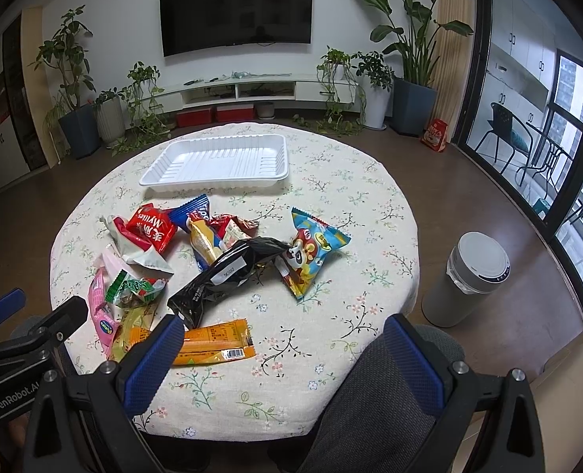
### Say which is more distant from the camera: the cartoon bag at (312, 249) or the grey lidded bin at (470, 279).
The grey lidded bin

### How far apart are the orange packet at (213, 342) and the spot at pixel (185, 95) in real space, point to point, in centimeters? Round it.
Roughly 219 centimeters

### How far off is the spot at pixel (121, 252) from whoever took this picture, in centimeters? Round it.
Roughly 25 centimeters

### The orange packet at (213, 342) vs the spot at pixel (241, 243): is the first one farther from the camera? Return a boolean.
False

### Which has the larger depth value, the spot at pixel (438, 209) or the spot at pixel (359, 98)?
The spot at pixel (359, 98)

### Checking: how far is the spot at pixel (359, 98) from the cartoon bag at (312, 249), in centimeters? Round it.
Roughly 222 centimeters

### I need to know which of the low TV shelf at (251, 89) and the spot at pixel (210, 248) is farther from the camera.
The low TV shelf at (251, 89)

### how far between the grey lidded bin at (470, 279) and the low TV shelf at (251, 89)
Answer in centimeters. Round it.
Roughly 218 centimeters

